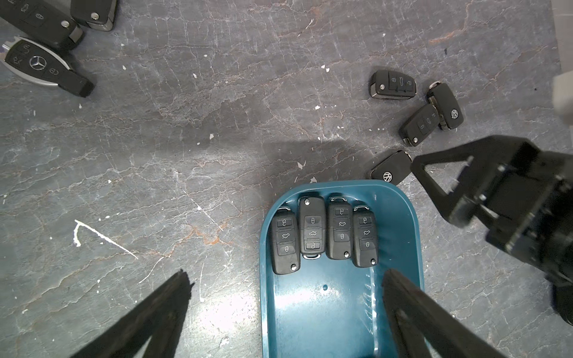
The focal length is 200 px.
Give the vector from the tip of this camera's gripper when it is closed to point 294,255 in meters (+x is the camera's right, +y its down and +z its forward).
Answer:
(0.009, 0.038, 0.129)

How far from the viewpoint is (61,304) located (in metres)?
0.196

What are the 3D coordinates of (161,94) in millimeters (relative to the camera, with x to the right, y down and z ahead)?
(-140, -81, 226)

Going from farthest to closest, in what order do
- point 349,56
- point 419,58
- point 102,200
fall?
point 419,58
point 349,56
point 102,200

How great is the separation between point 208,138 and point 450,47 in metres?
0.389

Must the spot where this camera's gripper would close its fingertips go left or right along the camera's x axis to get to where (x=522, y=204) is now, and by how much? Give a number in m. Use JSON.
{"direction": "right", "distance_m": 0.146}

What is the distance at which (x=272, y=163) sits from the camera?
24.7cm

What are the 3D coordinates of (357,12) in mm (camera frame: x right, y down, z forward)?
(102, -212, 285)

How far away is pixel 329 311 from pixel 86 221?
284mm

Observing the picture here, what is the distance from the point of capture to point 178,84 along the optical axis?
230mm

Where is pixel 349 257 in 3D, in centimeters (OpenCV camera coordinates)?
(7.5, 9.6, 23.8)

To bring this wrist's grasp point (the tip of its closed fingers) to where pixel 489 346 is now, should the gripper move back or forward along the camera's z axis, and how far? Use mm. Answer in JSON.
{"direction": "back", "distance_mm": 40}

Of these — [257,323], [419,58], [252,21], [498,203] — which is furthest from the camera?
[419,58]

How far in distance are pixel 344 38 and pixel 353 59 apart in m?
0.030

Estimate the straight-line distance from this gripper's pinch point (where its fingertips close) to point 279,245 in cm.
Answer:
13.0

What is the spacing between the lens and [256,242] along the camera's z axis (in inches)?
9.34

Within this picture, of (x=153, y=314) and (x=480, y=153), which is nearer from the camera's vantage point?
(x=153, y=314)

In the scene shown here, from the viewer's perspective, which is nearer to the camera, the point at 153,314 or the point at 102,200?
the point at 153,314

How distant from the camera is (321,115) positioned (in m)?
0.264

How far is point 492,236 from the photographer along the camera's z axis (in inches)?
5.17

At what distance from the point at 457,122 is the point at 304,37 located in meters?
0.246

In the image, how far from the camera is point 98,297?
20.3 cm

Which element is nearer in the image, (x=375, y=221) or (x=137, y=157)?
(x=137, y=157)

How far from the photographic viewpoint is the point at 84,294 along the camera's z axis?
201mm

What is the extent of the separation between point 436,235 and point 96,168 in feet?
1.417

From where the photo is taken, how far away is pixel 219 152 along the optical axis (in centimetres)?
23.5

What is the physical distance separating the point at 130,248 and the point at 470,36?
0.556 m
